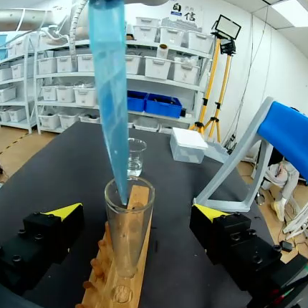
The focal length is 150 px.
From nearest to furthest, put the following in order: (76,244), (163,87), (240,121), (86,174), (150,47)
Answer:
1. (76,244)
2. (86,174)
3. (150,47)
4. (163,87)
5. (240,121)

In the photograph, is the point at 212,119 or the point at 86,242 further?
the point at 212,119

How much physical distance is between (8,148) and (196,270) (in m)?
2.510

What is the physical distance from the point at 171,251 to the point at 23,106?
3.265 meters

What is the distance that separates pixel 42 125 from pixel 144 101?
162.7cm

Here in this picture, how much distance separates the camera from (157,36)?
142.5 centimetres

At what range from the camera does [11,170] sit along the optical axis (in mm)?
1142

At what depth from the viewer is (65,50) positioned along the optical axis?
1.676 metres

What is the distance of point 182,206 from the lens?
323 millimetres

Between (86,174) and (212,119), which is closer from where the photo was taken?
(86,174)

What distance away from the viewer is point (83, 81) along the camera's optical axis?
179.7 cm

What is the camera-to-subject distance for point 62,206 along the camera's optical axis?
0.839ft

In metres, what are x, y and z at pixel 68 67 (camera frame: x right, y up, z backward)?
(-1.078, 1.131, -1.494)

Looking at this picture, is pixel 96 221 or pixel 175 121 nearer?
pixel 96 221

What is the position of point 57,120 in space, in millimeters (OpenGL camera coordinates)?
(-1414, 499, -1874)

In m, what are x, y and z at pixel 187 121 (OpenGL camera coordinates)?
(0.415, 0.390, -1.812)

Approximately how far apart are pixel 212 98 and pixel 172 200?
2167mm

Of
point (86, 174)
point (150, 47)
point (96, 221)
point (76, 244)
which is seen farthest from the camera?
point (150, 47)

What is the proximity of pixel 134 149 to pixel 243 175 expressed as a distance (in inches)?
84.76

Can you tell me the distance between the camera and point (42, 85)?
1872 millimetres

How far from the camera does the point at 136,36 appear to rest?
1354mm

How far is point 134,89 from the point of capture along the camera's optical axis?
2115mm

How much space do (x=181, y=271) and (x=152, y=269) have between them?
48mm
